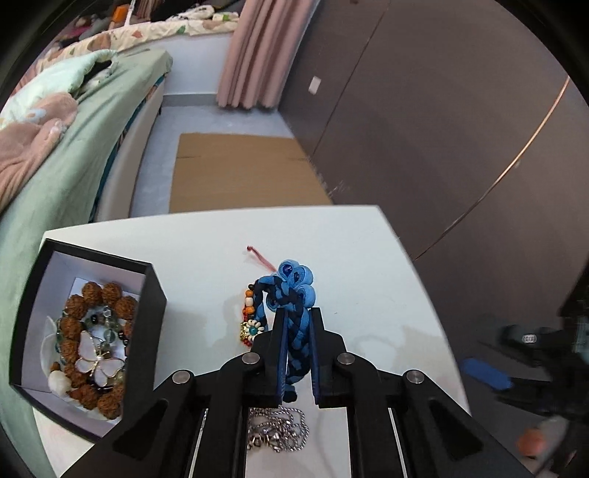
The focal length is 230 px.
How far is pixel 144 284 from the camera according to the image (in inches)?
4.11

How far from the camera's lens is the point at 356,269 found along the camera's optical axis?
23.6cm

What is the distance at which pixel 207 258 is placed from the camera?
0.622ft

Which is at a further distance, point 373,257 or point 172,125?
point 172,125

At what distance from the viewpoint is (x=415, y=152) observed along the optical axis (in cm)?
56.1

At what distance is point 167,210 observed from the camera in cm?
70.6

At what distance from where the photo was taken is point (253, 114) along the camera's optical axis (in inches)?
50.41

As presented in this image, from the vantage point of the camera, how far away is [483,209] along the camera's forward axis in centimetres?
40.2

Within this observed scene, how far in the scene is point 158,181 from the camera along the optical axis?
758 millimetres

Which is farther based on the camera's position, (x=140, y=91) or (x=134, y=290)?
(x=140, y=91)

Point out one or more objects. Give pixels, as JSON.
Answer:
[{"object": "butterfly pendant", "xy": [98, 362]}, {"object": "brown bead bracelet", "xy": [96, 305]}, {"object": "blue braided bracelet", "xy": [291, 313]}, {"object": "black jewelry box", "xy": [92, 331]}]

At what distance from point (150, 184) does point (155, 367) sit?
0.861 metres

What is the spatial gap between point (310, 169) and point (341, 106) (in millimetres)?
363

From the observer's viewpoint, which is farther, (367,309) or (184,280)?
(367,309)

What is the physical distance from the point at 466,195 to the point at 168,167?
107.6 cm

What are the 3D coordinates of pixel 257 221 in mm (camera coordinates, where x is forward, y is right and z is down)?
(229, -40, -36)

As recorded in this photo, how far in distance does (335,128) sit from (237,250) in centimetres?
90.7

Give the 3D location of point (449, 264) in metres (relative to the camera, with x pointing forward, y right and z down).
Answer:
(0.515, 0.415, 0.024)
